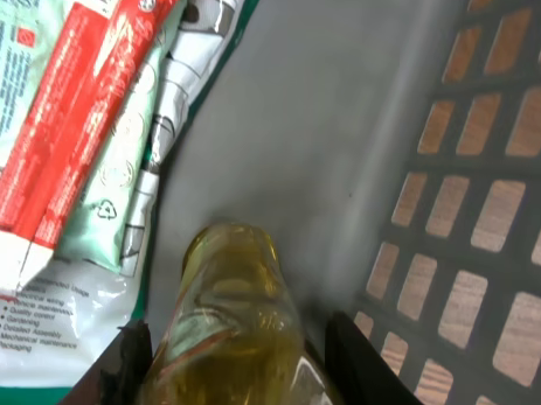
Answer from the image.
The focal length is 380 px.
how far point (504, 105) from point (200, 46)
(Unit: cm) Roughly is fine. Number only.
13
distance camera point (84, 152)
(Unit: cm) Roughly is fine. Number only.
13
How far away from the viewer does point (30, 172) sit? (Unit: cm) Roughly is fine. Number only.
13
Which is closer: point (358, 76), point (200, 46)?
point (200, 46)
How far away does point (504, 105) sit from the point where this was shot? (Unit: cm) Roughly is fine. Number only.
15
